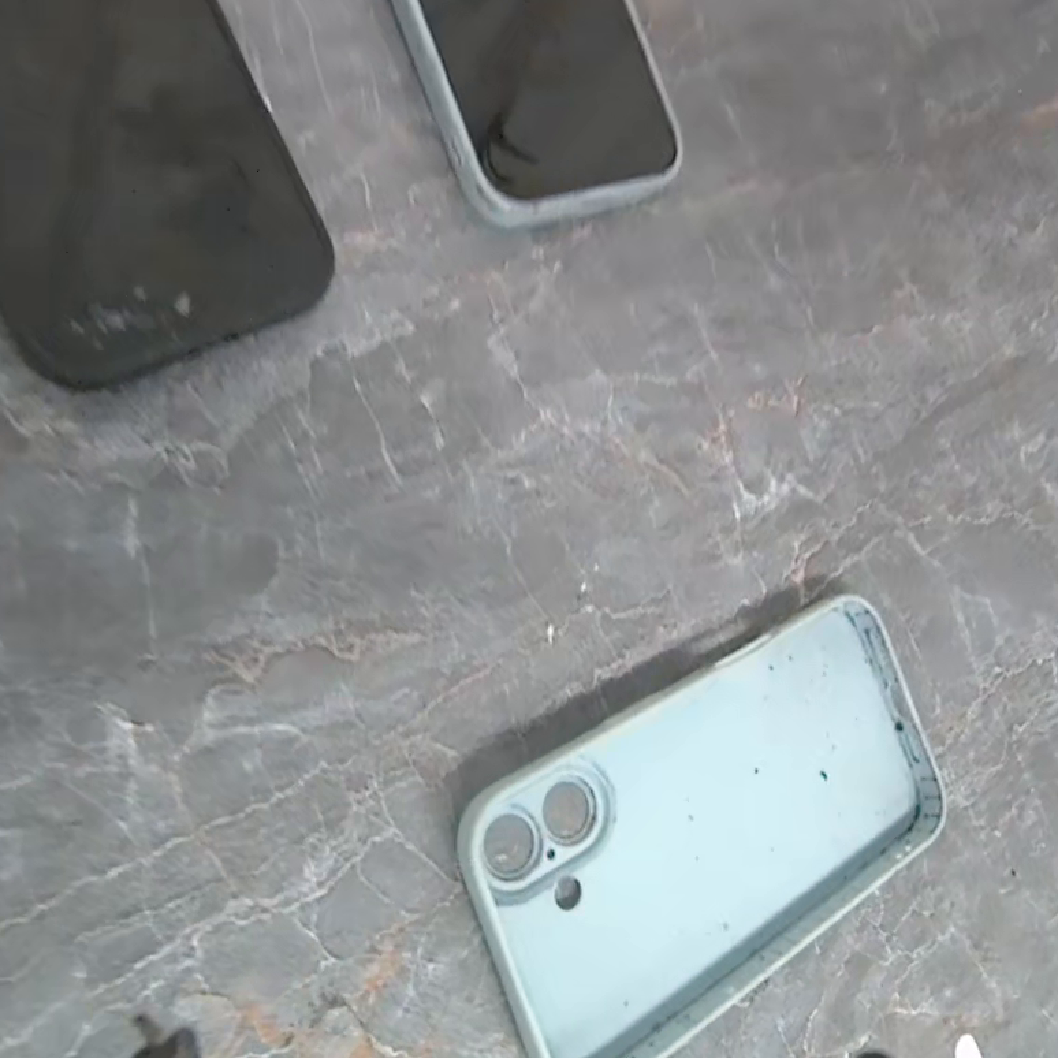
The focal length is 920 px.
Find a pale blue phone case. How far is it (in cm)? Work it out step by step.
Position in the image: (737, 807)
Endpoints: (631, 708), (775, 967)
Size in the image = sqrt((775 - 631)**2 + (967 - 708)**2) = 296 px
Physical size ~ 7.8 cm
Distance from the camera = focal length * physical size / size in the image = 920 * 7.8 / 296 = 24.2 cm
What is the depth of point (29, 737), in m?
0.19
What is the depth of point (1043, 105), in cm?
38.3
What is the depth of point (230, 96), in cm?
21.9
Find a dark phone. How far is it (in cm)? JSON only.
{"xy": [36, 15], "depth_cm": 20.3}
